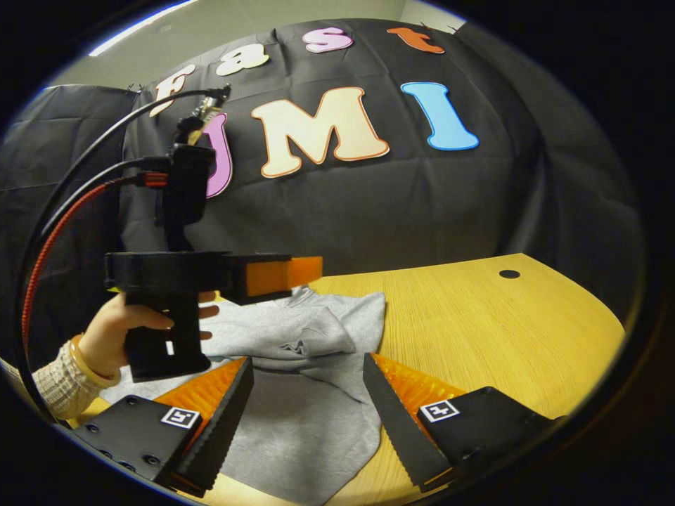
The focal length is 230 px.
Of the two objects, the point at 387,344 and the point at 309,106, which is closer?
the point at 387,344

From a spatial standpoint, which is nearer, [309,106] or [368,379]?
[368,379]

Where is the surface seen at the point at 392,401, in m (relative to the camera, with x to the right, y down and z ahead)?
(0.032, 0.085, 0.089)

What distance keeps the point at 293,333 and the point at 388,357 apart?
159 mm

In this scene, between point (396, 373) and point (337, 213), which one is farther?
point (337, 213)

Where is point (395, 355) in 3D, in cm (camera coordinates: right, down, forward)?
(8.5, 15.9, 27.4)

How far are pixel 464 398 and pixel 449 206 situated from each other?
0.581 meters

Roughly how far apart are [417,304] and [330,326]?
17.6 cm

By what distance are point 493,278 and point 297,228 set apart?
0.542 meters

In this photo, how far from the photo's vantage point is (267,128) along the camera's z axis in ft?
1.826

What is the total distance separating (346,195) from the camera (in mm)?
585

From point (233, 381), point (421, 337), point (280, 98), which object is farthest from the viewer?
point (280, 98)

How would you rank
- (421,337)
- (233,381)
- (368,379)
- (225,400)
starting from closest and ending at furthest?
(225,400), (233,381), (368,379), (421,337)

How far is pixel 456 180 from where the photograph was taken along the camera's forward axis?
20.61 inches

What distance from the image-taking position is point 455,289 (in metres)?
0.429

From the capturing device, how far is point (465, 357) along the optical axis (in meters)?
0.235

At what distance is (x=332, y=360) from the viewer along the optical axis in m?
0.268

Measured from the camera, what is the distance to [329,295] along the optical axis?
0.483 m

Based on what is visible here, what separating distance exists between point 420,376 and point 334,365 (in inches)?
7.26

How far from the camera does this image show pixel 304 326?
361 millimetres

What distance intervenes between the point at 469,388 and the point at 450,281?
324mm

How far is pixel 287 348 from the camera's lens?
29.8 centimetres

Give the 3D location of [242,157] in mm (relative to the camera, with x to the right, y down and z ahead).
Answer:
(-283, -341, 591)
